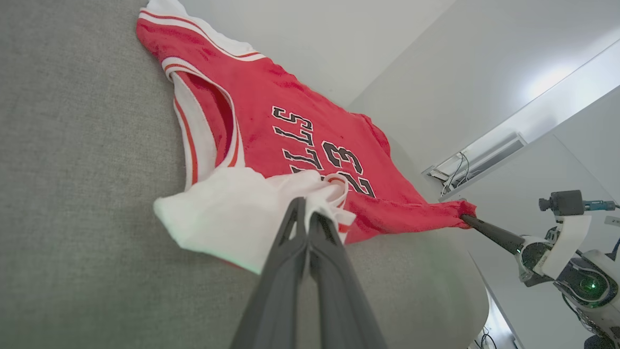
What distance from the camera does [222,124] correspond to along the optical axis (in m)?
0.214

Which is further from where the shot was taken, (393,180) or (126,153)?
(393,180)

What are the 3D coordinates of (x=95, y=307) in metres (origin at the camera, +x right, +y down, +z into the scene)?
(-0.103, 0.064, 0.123)

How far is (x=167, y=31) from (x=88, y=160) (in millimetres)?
170

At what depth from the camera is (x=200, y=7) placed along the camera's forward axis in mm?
468

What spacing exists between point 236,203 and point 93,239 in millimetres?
76

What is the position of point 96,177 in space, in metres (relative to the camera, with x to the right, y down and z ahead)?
(-0.126, 0.002, 0.150)

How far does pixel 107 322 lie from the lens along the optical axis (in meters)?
0.124

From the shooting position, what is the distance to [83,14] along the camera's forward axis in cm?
21.4

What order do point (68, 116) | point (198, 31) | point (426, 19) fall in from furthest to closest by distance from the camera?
point (426, 19), point (198, 31), point (68, 116)

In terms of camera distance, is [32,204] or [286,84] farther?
[286,84]

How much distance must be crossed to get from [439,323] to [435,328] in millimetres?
12

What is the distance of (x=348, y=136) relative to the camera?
42.1 centimetres

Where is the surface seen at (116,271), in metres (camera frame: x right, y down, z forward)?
(-0.101, 0.051, 0.135)

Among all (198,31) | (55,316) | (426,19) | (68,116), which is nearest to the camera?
(55,316)

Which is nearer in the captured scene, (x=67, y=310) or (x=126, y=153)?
(x=67, y=310)

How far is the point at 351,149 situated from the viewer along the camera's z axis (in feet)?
1.327

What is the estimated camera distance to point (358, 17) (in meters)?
0.575

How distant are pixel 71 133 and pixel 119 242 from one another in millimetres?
76

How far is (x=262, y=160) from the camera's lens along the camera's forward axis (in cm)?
25.0

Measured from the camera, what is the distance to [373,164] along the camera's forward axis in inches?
16.79

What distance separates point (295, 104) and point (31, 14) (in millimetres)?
264
